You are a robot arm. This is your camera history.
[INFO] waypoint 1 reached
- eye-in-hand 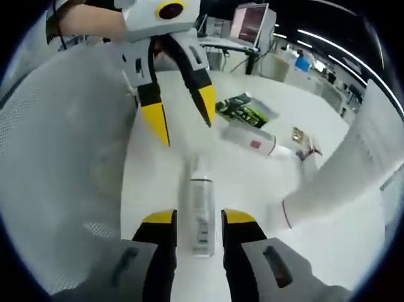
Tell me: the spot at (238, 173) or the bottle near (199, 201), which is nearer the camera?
the bottle near (199, 201)
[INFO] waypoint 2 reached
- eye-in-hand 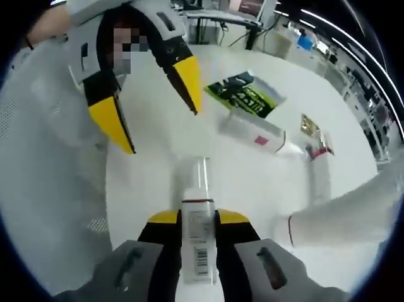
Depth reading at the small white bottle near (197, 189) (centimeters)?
11.3 cm
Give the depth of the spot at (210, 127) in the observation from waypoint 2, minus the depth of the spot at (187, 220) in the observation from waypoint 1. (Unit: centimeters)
4.5 cm
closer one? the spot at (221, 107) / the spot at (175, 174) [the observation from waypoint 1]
the spot at (175, 174)
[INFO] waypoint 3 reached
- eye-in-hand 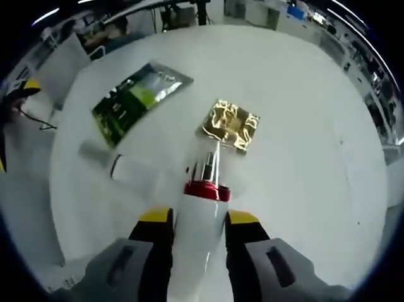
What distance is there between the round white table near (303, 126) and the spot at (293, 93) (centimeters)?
7.1 cm
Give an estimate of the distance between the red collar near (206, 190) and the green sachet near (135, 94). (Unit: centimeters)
18.5 cm
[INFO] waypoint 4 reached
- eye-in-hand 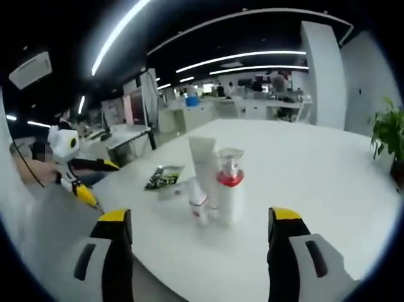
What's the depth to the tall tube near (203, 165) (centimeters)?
23.6 cm
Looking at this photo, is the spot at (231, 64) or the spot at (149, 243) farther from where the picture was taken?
the spot at (231, 64)
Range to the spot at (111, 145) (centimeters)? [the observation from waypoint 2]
16.1 cm
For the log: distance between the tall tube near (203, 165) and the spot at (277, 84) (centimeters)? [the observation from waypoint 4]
438.4 cm
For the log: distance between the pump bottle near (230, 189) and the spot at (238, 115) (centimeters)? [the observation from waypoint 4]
200.7 cm
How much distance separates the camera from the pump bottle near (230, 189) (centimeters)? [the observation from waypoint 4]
20.5 cm
